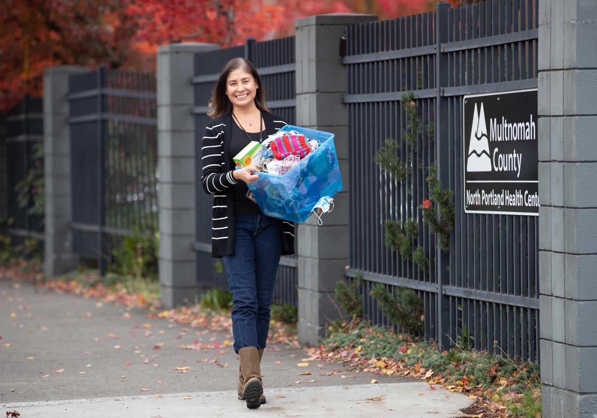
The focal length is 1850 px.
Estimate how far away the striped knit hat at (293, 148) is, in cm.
1061.7
